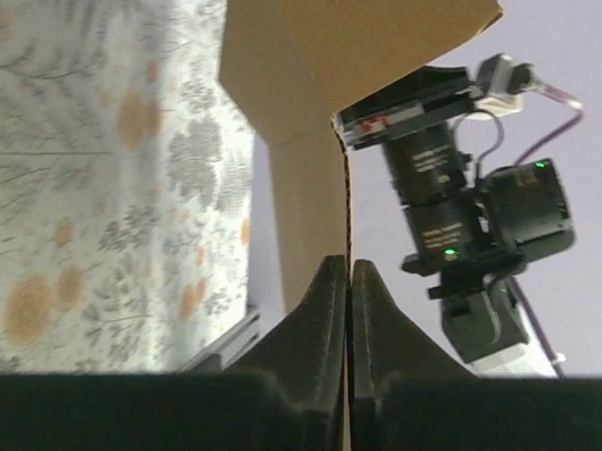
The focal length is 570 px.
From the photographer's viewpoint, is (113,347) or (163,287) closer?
(113,347)

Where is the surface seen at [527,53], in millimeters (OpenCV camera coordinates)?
(339, -258, 809)

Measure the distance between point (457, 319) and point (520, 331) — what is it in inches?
2.25

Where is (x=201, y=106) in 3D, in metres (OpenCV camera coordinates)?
(-0.103, -0.126, 0.609)

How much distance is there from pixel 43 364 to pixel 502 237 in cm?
32.2

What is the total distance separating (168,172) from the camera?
1.751 feet

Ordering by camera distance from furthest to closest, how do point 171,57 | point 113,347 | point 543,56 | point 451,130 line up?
point 543,56, point 171,57, point 113,347, point 451,130

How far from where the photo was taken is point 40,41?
13.42 inches

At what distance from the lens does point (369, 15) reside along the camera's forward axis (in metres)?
0.14

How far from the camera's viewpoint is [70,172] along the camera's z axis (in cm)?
38.3

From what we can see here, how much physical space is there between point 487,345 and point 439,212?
0.12 metres

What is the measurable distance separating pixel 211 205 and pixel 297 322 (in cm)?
56.3

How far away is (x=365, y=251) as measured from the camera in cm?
88.3

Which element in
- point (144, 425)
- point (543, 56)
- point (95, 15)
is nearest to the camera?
point (144, 425)

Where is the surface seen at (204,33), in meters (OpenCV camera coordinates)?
(-0.100, -0.202, 0.601)

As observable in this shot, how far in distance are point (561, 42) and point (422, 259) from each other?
0.55 metres

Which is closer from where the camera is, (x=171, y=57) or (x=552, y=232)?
(x=552, y=232)

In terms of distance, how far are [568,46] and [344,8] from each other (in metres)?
0.80

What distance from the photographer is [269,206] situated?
88.5 centimetres

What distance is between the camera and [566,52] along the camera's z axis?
80.0 centimetres

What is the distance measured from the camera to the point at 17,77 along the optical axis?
32.5 centimetres

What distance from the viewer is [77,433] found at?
3.4 centimetres

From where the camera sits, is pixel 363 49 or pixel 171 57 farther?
pixel 171 57
